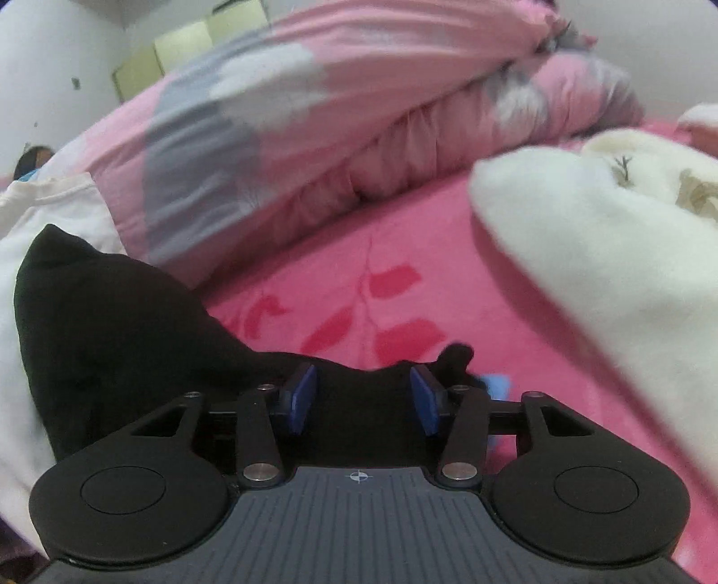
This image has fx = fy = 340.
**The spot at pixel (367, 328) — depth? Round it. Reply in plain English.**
The spot at pixel (367, 328) has a depth from the camera of 25 cm.

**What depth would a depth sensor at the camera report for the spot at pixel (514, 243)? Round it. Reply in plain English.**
Relative to the camera, the spot at pixel (514, 243) sits at a depth of 23 cm.

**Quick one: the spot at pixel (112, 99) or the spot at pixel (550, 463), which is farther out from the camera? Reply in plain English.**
As for the spot at pixel (550, 463) and the spot at pixel (112, 99), the farther away is the spot at pixel (112, 99).

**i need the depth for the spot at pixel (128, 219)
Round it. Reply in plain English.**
Measured from the camera, the spot at pixel (128, 219) is 30 cm away.

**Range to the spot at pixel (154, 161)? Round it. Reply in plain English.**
The spot at pixel (154, 161) lies at roughly 29 cm from the camera.

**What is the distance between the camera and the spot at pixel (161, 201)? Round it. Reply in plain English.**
The range from the camera to the spot at pixel (161, 201) is 31 cm.

